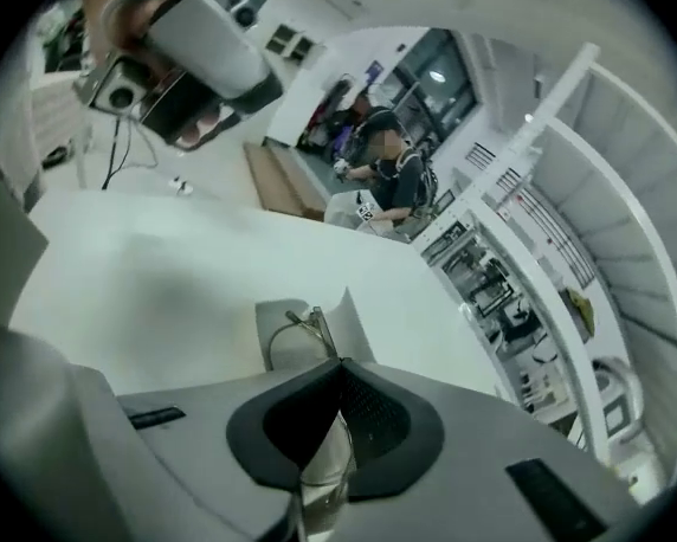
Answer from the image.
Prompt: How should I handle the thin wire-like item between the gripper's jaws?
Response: Gently, without squeezing or bending it.

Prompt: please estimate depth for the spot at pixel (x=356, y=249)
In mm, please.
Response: The depth of the spot at pixel (x=356, y=249) is 324 mm.

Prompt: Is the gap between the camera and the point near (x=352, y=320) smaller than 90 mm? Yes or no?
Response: no

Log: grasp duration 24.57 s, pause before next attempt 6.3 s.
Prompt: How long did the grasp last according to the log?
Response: 24.57 s

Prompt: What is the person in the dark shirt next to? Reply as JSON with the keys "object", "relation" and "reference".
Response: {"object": "person in dark shirt", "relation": "next to", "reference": "white table"}

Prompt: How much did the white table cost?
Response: Can't tell from the photo.

